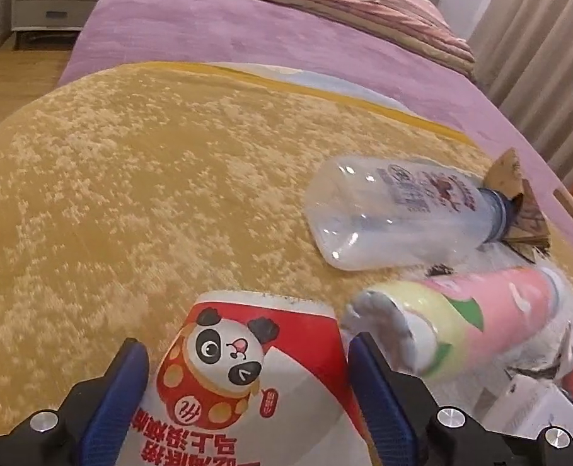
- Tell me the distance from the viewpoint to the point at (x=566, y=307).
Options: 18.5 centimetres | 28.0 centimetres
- 28.0 centimetres
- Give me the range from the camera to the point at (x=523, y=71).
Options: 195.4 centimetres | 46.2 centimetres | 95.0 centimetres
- 195.4 centimetres
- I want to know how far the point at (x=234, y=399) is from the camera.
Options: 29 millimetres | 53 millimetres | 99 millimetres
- 99 millimetres
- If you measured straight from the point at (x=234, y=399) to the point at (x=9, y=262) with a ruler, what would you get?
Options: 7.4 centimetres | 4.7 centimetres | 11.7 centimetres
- 11.7 centimetres
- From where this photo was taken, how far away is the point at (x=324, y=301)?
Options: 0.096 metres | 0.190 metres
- 0.190 metres
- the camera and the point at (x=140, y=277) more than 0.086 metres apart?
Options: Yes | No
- Yes
